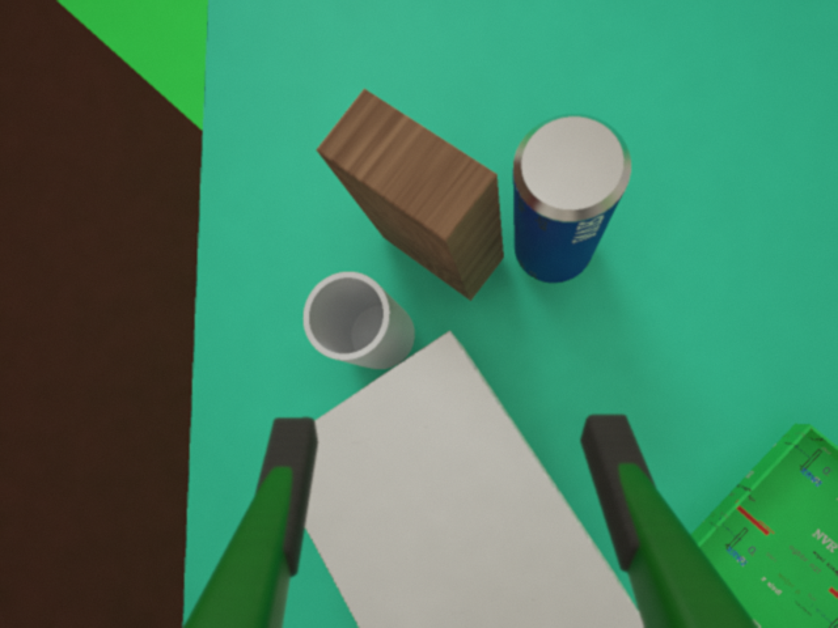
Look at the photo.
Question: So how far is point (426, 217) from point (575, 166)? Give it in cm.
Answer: Approx. 7.2 cm.

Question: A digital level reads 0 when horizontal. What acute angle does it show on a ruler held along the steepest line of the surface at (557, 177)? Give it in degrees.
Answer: Approx. 0°.

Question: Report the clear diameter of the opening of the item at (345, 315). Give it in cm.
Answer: Approx. 4.4 cm.

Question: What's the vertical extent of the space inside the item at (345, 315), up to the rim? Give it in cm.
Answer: Approx. 8.1 cm.

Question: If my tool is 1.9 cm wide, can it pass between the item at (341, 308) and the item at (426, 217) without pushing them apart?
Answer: Yes.

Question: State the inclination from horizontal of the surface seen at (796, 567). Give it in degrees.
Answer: Approx. 0°.

